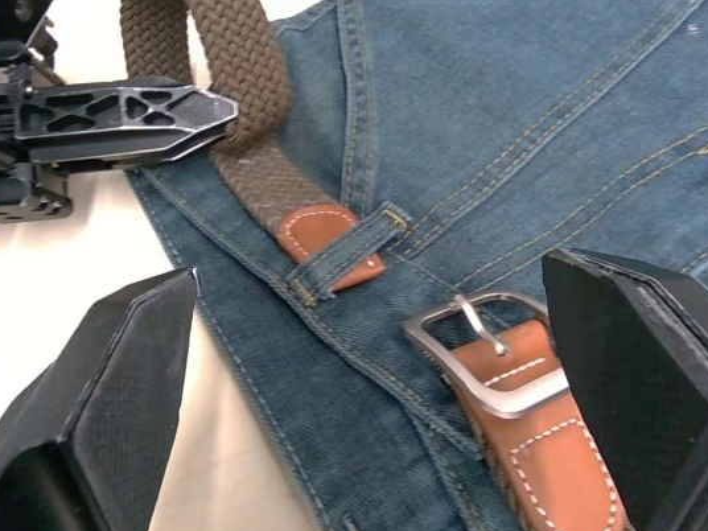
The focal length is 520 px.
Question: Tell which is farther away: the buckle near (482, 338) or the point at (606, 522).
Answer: The buckle near (482, 338).

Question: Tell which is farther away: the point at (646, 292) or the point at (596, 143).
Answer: The point at (596, 143).

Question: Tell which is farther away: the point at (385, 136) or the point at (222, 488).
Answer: The point at (385, 136).

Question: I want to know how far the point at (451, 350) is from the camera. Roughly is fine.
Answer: Around 6 inches.

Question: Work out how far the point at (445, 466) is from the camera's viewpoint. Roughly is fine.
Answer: Around 6 inches.

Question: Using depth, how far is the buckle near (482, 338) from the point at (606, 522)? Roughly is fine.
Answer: Around 2 inches.

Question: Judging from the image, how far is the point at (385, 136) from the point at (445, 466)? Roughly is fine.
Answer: Around 5 inches.

